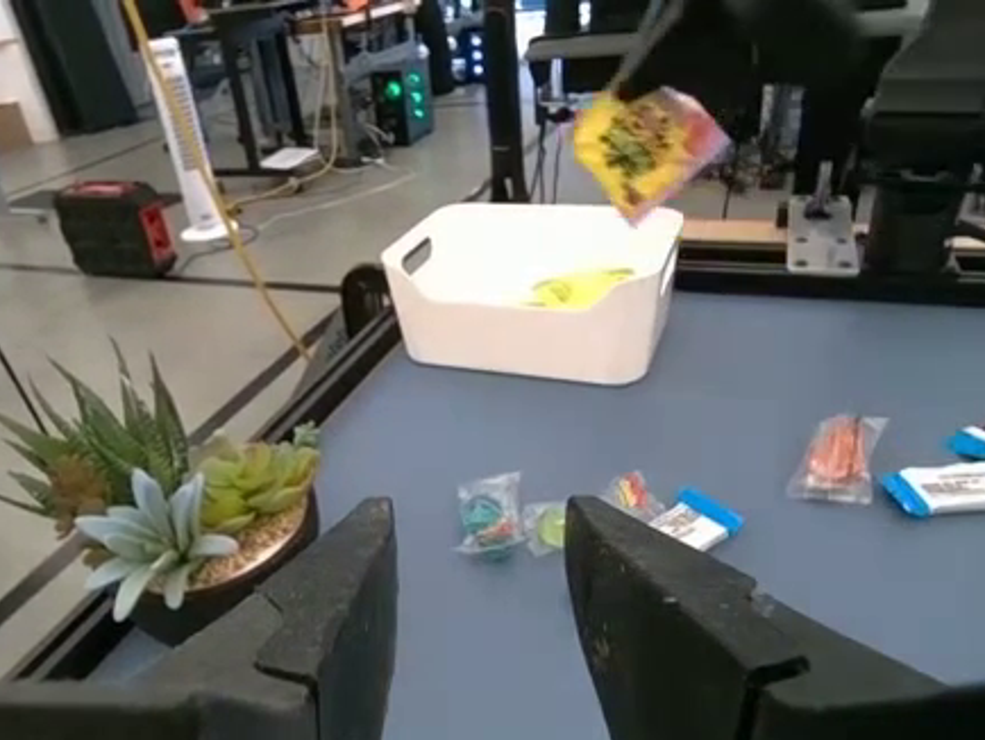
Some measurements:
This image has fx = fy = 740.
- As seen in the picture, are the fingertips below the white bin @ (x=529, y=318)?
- yes
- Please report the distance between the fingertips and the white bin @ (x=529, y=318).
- 38.8 cm
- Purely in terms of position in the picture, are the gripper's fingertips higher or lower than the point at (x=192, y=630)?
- higher
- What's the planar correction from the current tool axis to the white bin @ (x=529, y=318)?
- 6.2 cm to the right, 5.0 cm down
